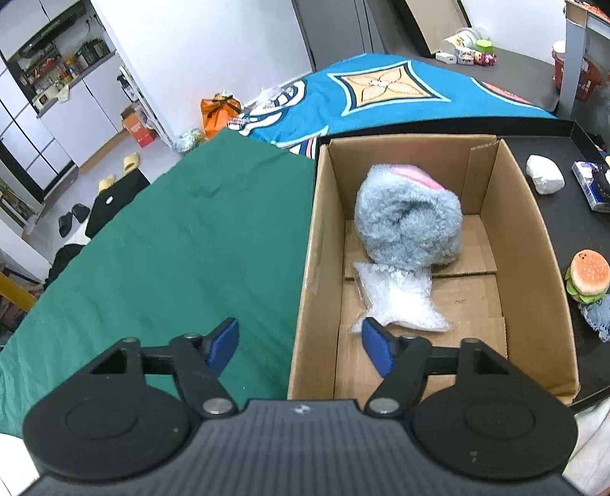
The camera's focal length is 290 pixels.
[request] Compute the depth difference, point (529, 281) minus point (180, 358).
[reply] Around 6.7 centimeters, I think.
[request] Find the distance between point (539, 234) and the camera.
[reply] Approximately 13.2 centimeters.
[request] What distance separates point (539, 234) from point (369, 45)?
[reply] I get 133.3 centimeters.
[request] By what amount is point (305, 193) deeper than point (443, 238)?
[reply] Estimated 15.9 centimeters.
